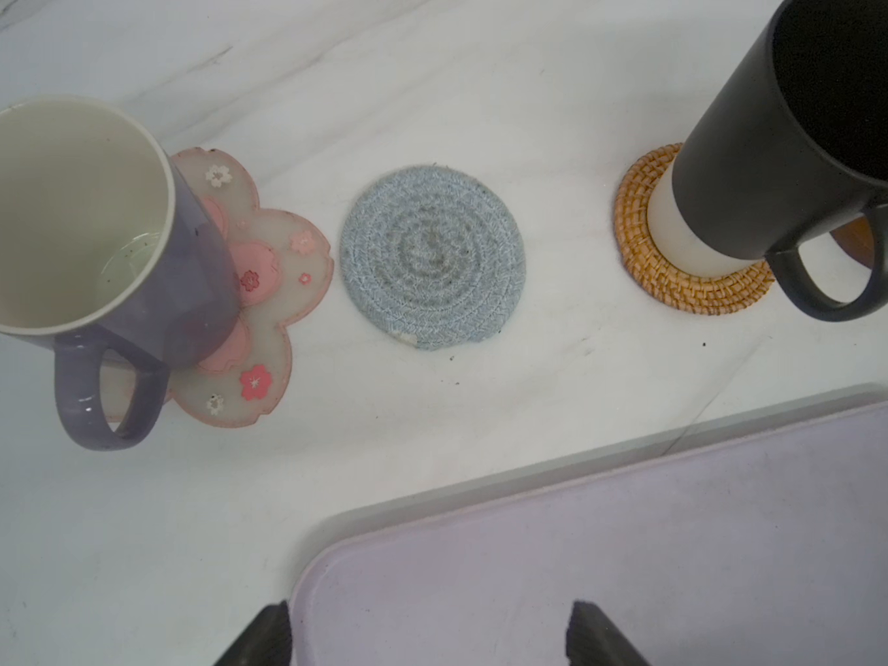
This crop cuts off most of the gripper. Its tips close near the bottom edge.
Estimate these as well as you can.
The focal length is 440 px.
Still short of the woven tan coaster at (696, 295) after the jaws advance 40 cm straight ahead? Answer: No.
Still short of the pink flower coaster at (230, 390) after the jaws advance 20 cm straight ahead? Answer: No.
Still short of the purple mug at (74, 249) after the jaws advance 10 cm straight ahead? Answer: Yes.
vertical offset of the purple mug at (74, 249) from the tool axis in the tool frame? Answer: 4.5 cm up.
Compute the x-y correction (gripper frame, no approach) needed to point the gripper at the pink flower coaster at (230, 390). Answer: 10.8 cm left and 2.3 cm down.
